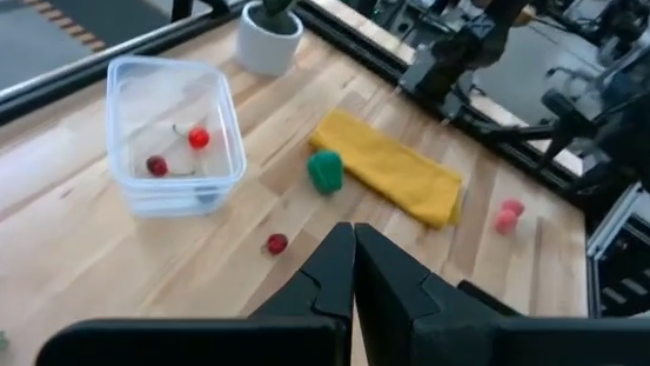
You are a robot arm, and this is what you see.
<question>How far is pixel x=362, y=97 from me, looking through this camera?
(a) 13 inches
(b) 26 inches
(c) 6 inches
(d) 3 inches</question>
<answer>(b)</answer>
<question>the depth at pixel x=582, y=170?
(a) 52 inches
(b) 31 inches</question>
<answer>(b)</answer>
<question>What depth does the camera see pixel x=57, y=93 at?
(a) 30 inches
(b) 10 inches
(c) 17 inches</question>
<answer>(c)</answer>
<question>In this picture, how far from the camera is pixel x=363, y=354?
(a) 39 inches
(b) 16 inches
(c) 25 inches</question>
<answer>(b)</answer>
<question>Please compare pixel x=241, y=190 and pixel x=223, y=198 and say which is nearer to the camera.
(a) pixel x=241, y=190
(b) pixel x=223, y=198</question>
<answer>(b)</answer>
